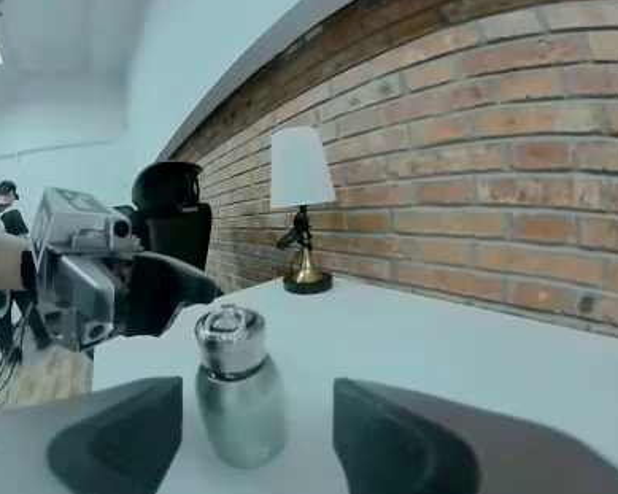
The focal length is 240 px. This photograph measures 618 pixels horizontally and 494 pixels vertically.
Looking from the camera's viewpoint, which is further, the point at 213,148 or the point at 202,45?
the point at 213,148

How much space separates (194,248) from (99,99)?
338.8cm

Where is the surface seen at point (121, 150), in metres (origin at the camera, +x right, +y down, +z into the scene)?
(-2.515, -1.423, 2.574)

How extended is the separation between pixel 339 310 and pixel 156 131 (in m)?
1.740

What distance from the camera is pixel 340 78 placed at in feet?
1.897

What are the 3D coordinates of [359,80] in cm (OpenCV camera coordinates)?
(14.0, -40.9, 54.5)

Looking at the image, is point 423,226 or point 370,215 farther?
point 370,215

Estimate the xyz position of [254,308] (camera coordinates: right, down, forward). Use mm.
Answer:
(-118, 140, 517)

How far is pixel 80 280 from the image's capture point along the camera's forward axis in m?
0.118

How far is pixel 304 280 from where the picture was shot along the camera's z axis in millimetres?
602

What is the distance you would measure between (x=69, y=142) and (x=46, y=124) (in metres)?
0.406

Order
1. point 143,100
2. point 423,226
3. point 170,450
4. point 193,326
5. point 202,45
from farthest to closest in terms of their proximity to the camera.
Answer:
point 143,100 → point 202,45 → point 423,226 → point 193,326 → point 170,450

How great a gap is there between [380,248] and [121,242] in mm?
545

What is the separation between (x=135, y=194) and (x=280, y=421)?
0.796 meters

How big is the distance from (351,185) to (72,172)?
3528mm

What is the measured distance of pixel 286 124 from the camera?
746 mm

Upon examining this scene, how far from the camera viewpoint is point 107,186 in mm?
2466

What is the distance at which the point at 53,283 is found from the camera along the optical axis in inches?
5.32

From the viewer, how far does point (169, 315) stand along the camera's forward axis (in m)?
0.212

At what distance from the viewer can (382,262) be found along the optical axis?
604mm

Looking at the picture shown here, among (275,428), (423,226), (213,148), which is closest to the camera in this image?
(275,428)

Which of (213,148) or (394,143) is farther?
(213,148)

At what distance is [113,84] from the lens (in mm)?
2353
